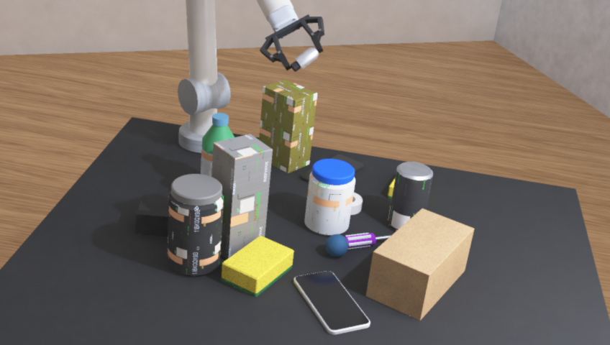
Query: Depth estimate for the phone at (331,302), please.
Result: Around 1.33 m.
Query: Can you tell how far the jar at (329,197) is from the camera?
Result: Around 1.48 m.
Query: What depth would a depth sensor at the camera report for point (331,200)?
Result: Around 1.48 m.
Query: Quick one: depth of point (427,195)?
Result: Around 1.53 m.
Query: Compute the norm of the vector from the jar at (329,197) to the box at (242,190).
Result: Around 0.18 m.
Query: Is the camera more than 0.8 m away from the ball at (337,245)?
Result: Yes.
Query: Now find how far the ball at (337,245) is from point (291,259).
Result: Around 0.09 m.
